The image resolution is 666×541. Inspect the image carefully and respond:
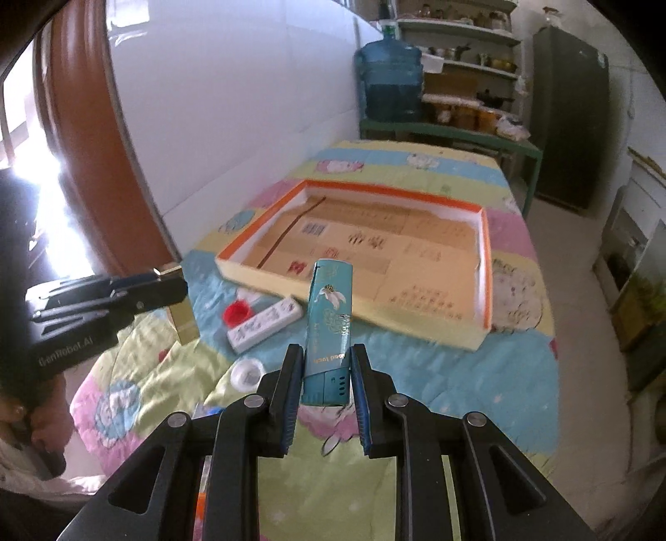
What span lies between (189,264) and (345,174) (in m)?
0.353

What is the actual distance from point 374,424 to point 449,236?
31.0cm

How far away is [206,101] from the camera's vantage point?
0.302 m

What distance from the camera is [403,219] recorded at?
13.93 inches

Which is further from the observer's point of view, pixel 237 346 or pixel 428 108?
pixel 428 108

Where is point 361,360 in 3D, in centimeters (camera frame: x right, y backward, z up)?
(1.4, -10.3, -3.1)

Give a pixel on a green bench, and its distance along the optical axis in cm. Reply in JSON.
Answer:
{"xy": [449, 135], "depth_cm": 82.9}

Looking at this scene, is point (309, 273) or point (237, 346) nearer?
point (237, 346)

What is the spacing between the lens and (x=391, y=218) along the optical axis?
35.7 centimetres

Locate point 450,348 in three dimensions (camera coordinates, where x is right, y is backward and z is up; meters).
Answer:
(0.109, -0.207, -0.057)

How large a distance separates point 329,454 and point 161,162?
1.303 feet

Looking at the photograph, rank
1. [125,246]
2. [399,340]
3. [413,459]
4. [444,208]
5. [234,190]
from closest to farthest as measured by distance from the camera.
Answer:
[413,459]
[399,340]
[125,246]
[444,208]
[234,190]

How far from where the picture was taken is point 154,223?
0.297m

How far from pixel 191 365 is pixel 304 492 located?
16.1 cm

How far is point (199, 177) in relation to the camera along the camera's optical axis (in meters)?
0.348

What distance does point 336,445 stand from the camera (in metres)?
0.164

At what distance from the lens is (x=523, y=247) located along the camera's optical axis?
293 millimetres

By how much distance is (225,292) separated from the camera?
0.286 metres
